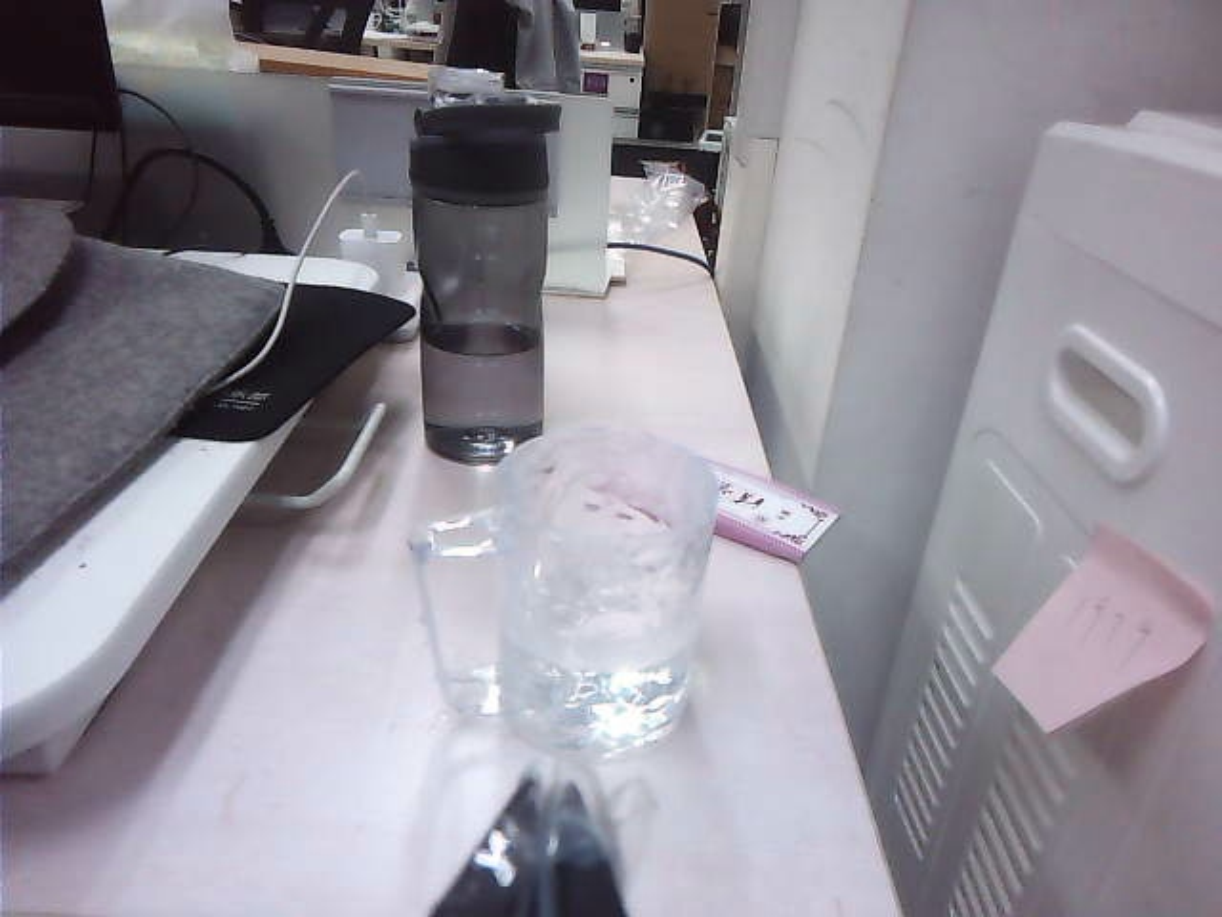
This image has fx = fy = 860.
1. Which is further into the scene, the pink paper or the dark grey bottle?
dark grey bottle
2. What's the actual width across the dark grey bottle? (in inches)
2.5
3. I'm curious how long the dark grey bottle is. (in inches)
7.6
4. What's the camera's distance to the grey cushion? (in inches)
15.9
